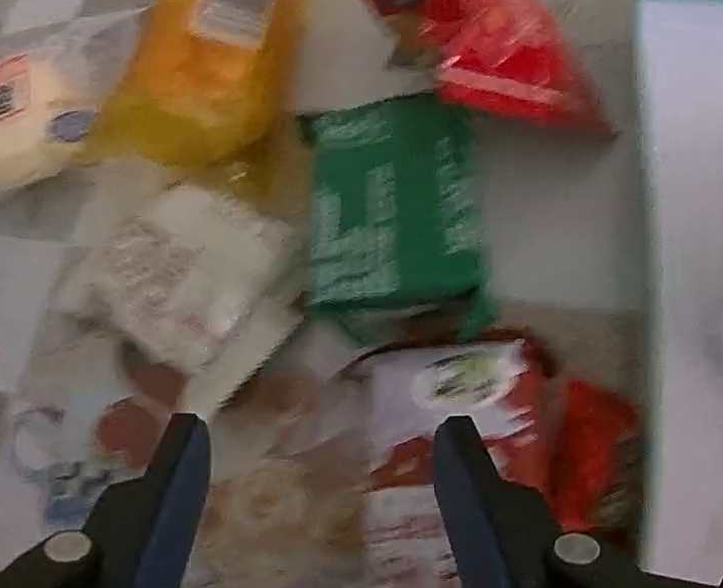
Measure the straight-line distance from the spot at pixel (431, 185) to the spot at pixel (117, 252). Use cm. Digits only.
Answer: 10.1
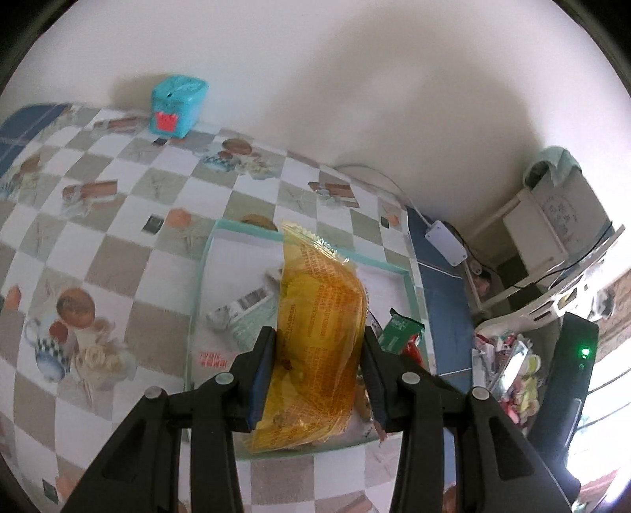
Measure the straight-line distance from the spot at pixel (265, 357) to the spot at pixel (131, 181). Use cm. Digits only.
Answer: 30.3
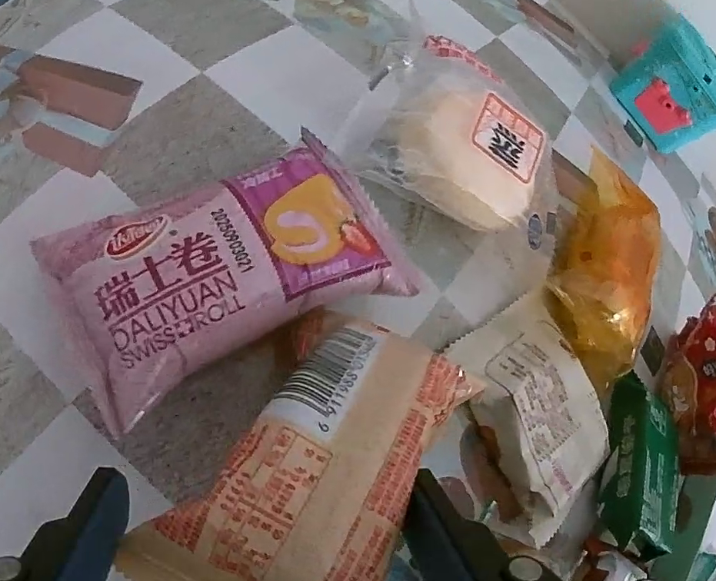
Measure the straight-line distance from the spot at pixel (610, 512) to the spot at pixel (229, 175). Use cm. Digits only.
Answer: 20.8
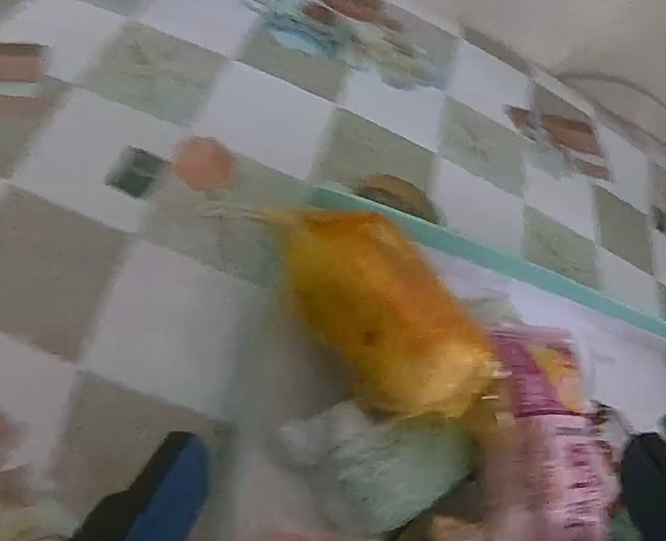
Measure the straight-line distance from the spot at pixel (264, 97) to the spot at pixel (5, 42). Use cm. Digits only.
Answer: 15.2
